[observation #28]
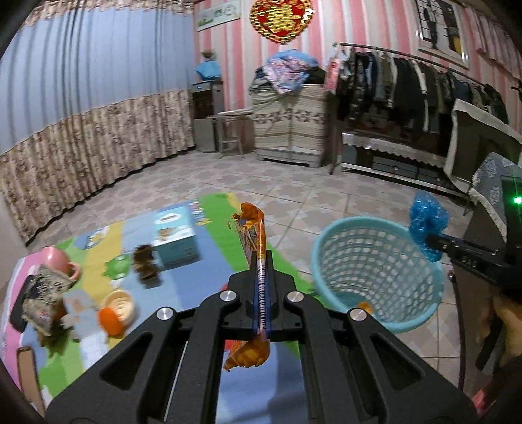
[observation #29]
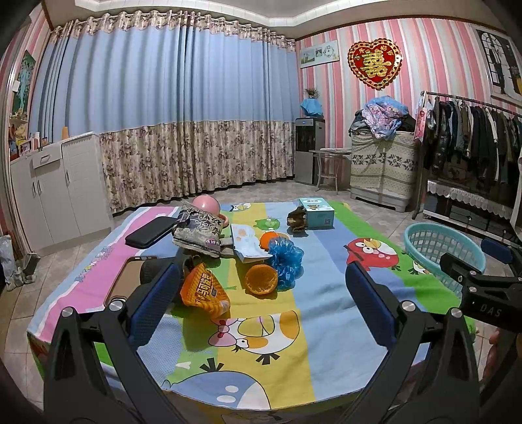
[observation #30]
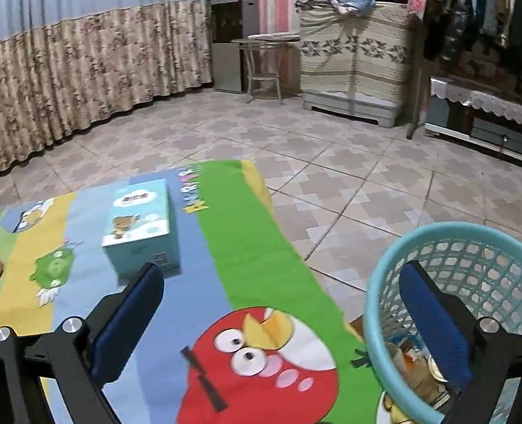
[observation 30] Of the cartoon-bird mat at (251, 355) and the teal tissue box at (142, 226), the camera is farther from the teal tissue box.
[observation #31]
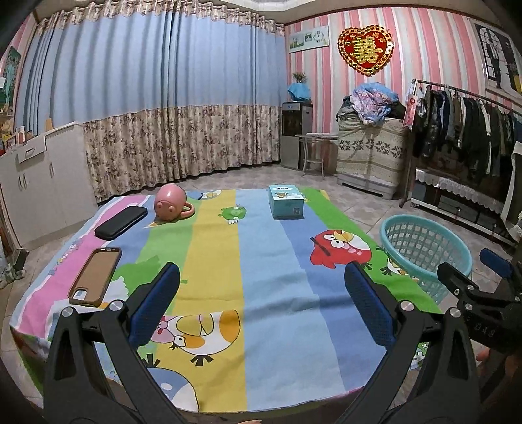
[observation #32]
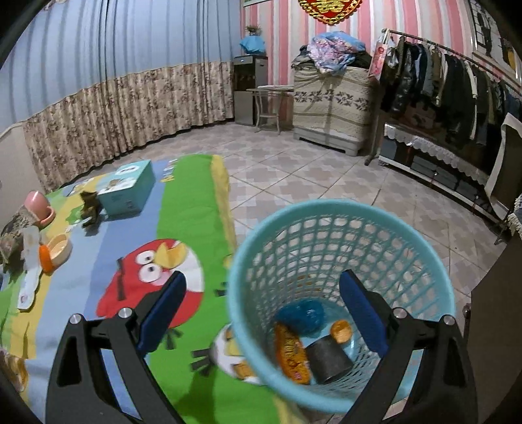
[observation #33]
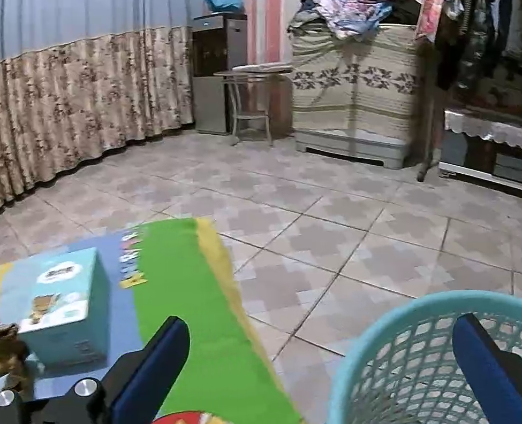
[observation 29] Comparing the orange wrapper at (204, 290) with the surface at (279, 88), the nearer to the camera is the orange wrapper at (204, 290).
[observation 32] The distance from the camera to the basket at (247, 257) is 19 centimetres.
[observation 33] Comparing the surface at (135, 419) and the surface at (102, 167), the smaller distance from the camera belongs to the surface at (135, 419).
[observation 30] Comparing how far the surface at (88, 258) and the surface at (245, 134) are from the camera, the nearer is the surface at (88, 258).
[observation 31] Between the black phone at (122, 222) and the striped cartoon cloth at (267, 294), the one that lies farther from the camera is the black phone.
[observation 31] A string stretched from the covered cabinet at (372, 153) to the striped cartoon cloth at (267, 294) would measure 213 centimetres.
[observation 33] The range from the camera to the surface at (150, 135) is 270 centimetres.
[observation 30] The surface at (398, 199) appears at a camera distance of 117 centimetres.
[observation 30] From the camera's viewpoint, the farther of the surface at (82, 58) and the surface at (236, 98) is the surface at (236, 98).
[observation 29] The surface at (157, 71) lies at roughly 175 centimetres from the camera.
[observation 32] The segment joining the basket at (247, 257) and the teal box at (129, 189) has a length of 21 centimetres.
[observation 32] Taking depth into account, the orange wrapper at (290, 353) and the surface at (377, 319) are 29 centimetres apart.
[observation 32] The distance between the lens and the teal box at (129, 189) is 25 centimetres.
